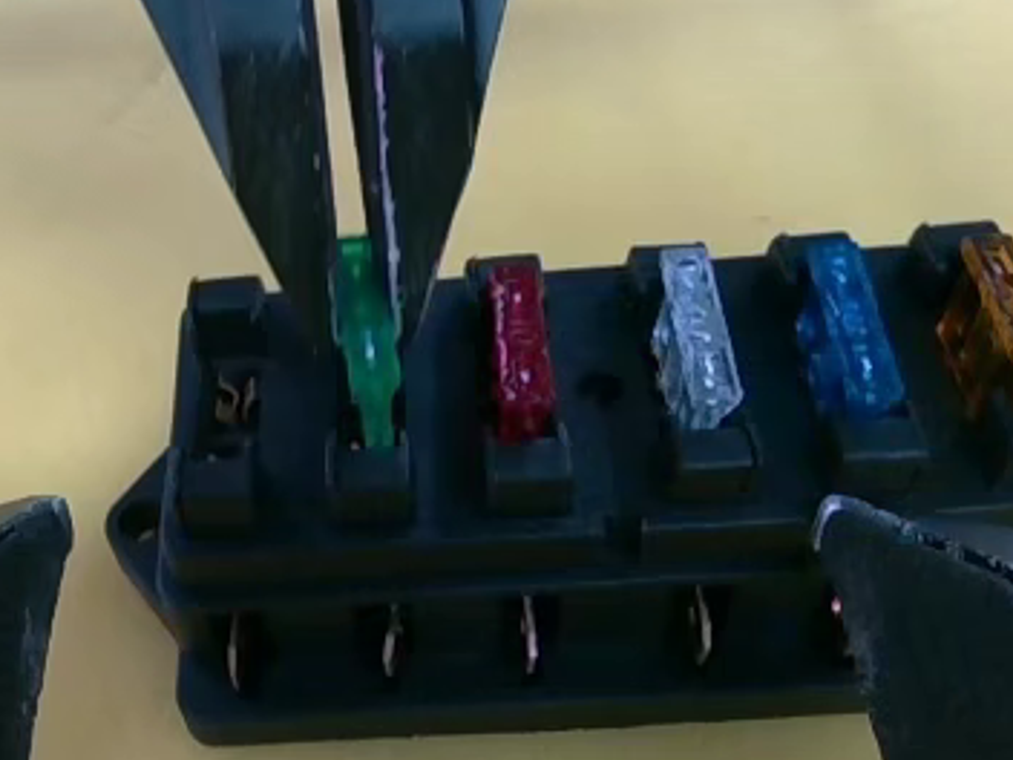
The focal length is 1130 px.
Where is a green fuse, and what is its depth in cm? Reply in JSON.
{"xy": [358, 309], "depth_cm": 10.9}
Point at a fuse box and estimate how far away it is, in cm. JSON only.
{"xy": [545, 525], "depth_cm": 11.3}
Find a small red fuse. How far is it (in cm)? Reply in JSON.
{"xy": [513, 286], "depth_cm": 12.4}
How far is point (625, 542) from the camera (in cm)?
11.5
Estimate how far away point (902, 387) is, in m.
0.115
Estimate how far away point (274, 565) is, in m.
0.115
